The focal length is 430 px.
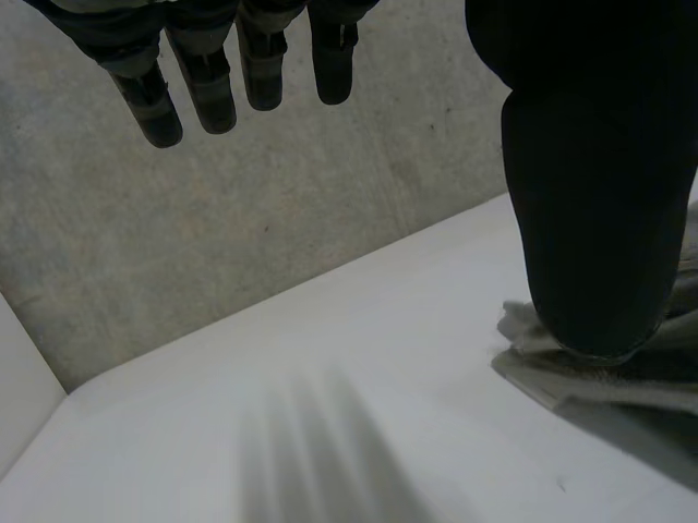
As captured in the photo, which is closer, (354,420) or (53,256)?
(354,420)

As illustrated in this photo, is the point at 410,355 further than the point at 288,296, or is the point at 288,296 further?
the point at 288,296

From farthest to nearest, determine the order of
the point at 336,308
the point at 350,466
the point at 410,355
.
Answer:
the point at 336,308
the point at 410,355
the point at 350,466

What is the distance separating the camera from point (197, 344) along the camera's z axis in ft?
1.846

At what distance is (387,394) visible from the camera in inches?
12.28

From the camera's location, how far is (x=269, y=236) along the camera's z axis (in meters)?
0.657

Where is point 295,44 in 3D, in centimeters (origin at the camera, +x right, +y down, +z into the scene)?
(-7.9, -31.7, 60.9)

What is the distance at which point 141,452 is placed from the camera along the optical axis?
35.4 centimetres

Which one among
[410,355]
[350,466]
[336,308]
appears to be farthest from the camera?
[336,308]

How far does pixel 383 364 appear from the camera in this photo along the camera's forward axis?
0.351 meters

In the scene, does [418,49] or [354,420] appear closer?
[354,420]

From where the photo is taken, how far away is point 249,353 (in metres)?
0.467

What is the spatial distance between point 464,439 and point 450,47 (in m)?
0.621

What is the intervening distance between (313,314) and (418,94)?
0.399 meters

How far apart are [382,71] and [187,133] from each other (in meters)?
0.304

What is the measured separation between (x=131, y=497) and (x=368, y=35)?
2.081ft

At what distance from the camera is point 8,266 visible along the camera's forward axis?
570 mm

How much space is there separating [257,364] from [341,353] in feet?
0.320

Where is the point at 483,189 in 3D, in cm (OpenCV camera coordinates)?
(23.1, -13.2, 73.8)

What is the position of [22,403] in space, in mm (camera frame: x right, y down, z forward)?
(-386, 164, 500)

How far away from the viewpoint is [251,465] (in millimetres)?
285

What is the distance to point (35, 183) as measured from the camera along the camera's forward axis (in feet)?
1.831

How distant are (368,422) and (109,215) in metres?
0.491
